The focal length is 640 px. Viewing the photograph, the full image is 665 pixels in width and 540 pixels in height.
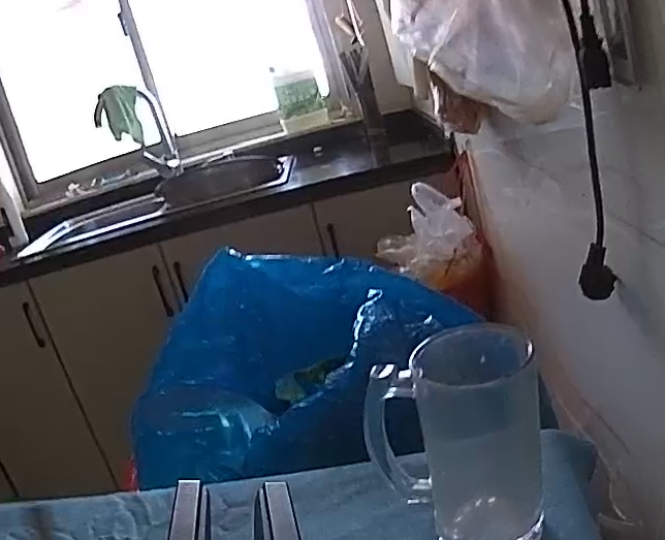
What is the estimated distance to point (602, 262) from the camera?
57.0 cm

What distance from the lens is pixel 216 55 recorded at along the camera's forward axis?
192.6 cm

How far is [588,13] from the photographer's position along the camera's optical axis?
1.461 ft

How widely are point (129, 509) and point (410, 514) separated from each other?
10.19 inches

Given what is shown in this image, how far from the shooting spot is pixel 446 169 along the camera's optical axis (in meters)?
1.38

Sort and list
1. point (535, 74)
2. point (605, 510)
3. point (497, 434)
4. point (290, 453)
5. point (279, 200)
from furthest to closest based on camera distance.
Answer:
point (279, 200), point (605, 510), point (290, 453), point (535, 74), point (497, 434)

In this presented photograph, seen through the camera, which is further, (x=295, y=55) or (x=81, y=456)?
(x=295, y=55)

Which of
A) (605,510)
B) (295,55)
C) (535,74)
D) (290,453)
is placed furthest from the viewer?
(295,55)

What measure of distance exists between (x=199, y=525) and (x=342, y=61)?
1.91 meters

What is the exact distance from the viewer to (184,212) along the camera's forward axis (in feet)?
4.79

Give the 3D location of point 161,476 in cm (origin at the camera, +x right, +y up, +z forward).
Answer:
(-20.1, -24.7, 71.1)

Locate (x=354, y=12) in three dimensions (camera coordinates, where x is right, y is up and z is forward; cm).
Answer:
(8.2, 72.0, 168.0)

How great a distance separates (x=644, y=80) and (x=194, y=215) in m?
1.15

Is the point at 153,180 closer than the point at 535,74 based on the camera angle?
No

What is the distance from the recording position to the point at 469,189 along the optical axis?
4.141ft

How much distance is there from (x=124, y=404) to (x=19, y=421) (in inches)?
13.64

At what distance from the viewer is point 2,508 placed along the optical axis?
562mm

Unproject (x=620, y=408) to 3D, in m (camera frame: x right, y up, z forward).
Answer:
(0.314, -0.138, 0.621)

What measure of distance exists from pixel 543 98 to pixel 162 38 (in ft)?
5.46

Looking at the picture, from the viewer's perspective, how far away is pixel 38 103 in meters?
1.97

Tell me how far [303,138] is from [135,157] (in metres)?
0.58

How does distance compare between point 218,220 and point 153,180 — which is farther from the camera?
point 153,180

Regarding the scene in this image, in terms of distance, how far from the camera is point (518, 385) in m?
0.36
